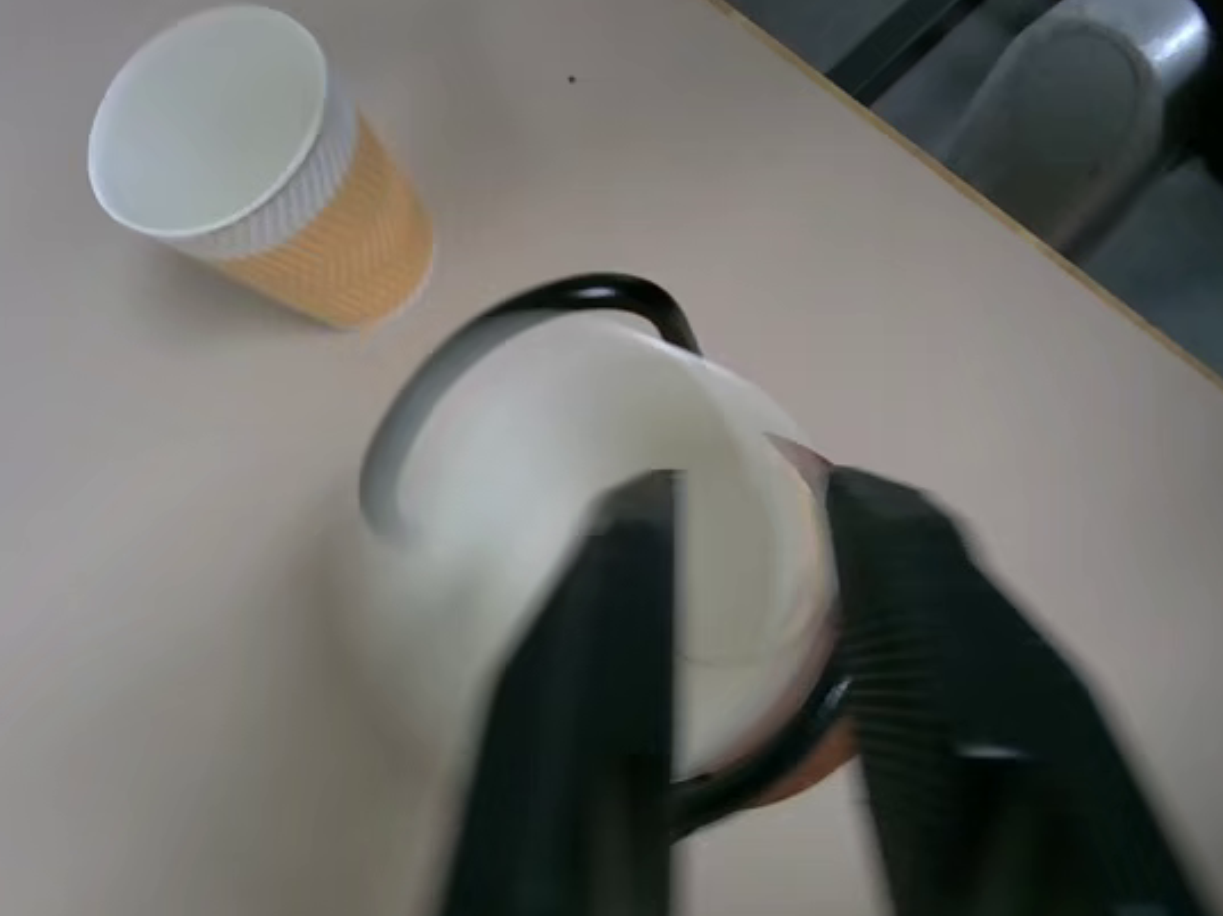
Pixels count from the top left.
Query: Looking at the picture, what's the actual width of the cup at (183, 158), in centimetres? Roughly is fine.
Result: 6 centimetres.
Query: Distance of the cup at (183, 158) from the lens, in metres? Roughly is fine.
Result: 0.25 metres.
